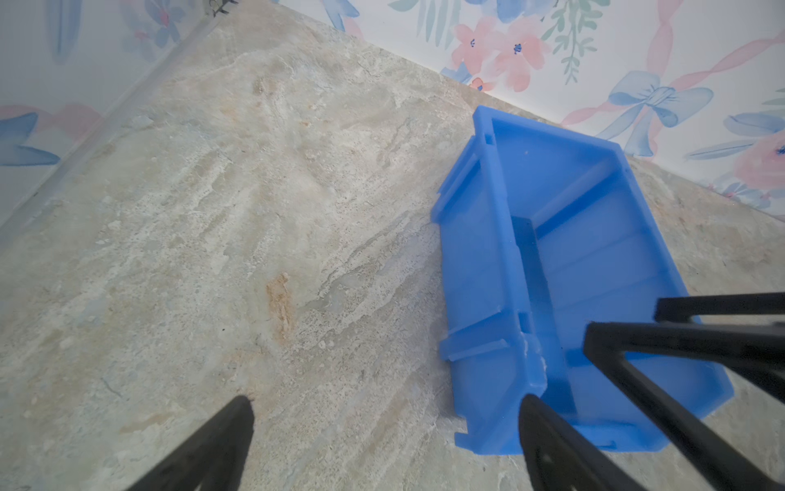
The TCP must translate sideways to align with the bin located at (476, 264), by 7.0 centimeters right.
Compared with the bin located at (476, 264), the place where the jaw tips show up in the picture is lower.
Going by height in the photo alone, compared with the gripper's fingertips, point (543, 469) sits lower.
